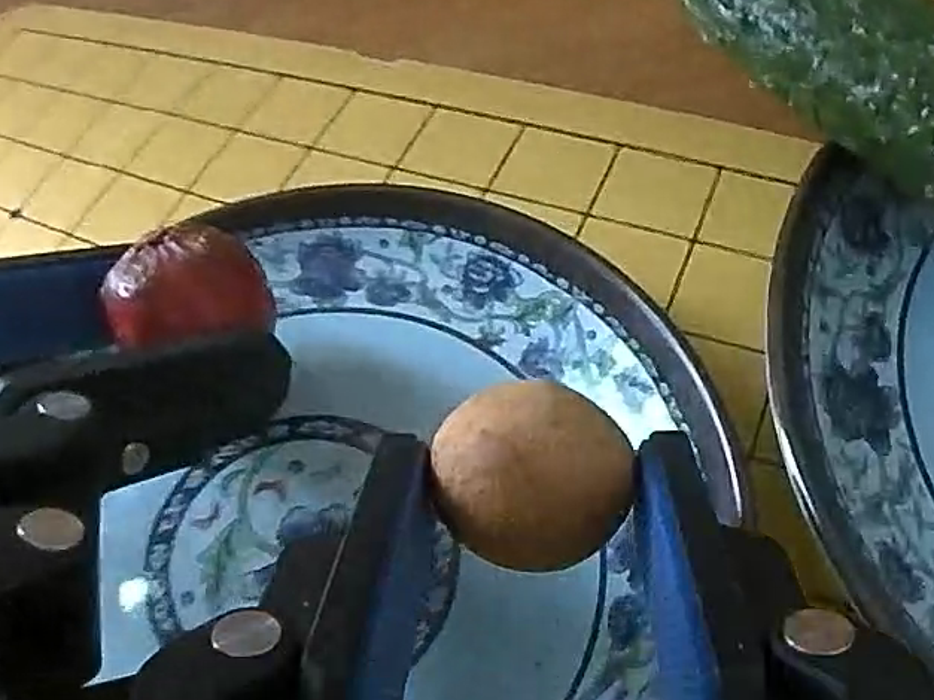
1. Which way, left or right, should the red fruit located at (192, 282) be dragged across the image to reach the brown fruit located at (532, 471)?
right
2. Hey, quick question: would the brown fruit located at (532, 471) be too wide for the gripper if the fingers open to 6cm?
no
